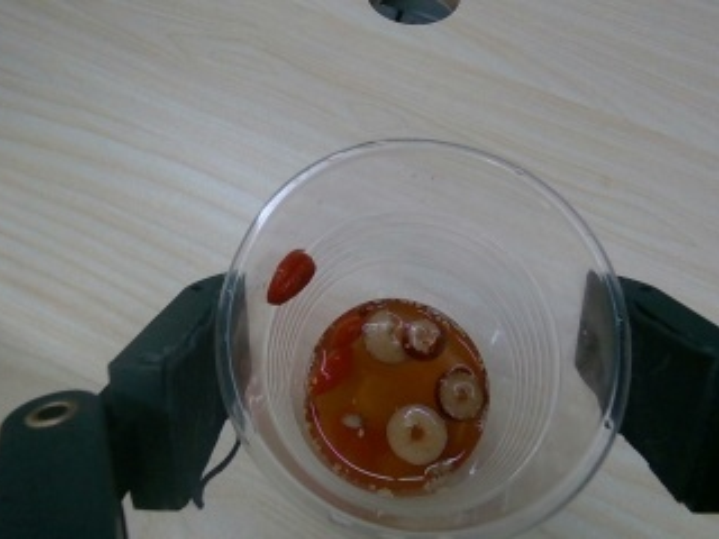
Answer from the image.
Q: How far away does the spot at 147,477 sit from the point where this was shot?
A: 2.8 inches
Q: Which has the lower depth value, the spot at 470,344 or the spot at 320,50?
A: the spot at 470,344
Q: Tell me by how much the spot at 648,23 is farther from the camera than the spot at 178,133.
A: 1.3 inches
